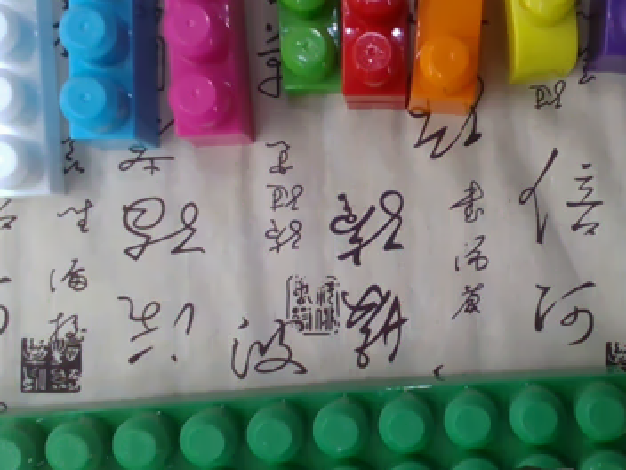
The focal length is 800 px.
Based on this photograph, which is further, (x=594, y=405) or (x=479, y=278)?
(x=479, y=278)

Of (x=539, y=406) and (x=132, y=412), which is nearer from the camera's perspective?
(x=539, y=406)

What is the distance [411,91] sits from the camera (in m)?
0.386

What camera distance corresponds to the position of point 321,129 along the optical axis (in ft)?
1.395

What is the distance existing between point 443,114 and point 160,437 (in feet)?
0.700

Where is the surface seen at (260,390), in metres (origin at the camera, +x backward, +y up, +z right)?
(-0.417, -0.080, -0.027)

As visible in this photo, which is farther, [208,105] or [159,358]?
[159,358]

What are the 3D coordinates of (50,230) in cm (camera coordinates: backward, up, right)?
(-43.9, 0.2, -13.5)

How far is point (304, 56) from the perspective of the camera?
1.282ft

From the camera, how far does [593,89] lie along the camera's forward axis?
0.411 m

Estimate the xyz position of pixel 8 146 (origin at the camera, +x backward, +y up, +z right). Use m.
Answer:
(-0.408, 0.042, -0.144)

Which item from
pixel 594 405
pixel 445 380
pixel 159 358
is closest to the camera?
pixel 594 405

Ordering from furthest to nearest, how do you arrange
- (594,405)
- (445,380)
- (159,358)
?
(159,358) > (445,380) > (594,405)

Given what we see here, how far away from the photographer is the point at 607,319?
16.00 inches

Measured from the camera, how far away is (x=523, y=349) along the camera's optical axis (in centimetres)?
41.1

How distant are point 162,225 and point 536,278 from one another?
7.78 inches

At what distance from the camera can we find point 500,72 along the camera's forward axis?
0.417 m

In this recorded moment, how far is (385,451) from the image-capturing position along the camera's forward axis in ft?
1.285

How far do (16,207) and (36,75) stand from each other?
0.227 feet

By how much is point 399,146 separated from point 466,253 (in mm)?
67

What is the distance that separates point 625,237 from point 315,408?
18.3cm

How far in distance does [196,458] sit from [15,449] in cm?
8.7

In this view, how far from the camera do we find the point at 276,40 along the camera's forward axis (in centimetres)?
42.9
